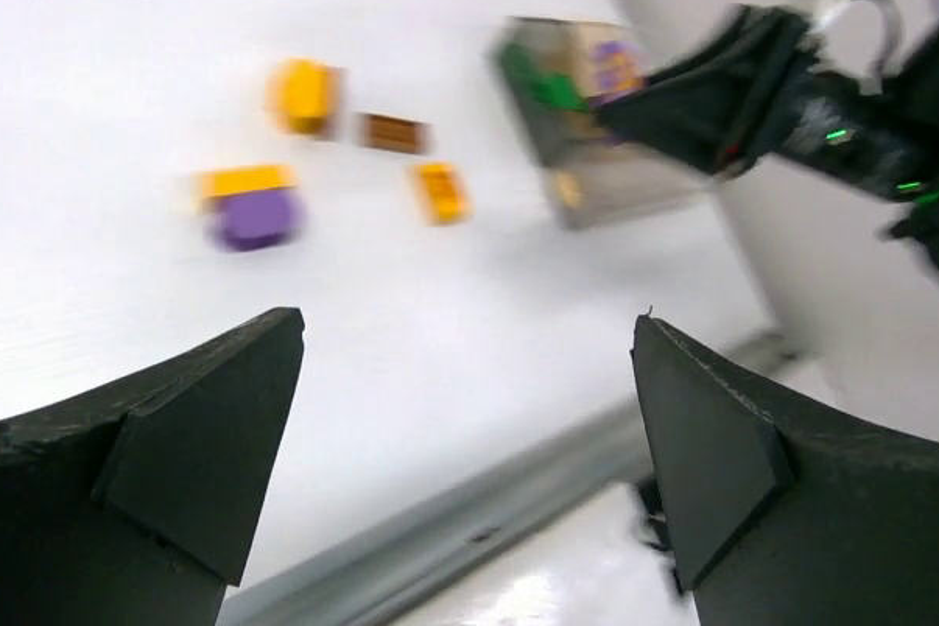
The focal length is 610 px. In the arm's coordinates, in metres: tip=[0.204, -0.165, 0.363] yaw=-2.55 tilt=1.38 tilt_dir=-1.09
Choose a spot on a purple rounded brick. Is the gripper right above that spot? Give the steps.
Purple rounded brick: at (256, 220)
Spot straight below the gripper: (230, 479)
Offset right in the picture: about -0.022 m, ignoring height (the point only appears right of the landing spot because of the viewpoint)
Offset up in the picture: about 0.187 m
Picture right, in the arm's axes = (cos(yaw), sin(yaw)) = (cos(-2.55), sin(-2.55)) = (-0.830, -0.558)
Picture up, in the arm's axes = (-sin(yaw), cos(yaw)) = (0.558, -0.830)
Move = offset right * picture right + offset up * picture up = -0.022 * (-0.830, -0.558) + 0.187 * (0.558, -0.830) = (0.123, -0.143) m
Goal = tip + move = (0.204, -0.165) + (0.123, -0.143) = (0.327, -0.308) m
Distance to move = sqrt(0.123^2 + (-0.143)^2) = 0.189 m
Lined up (within 0.02 m)? 0.189 >= 0.02, so no
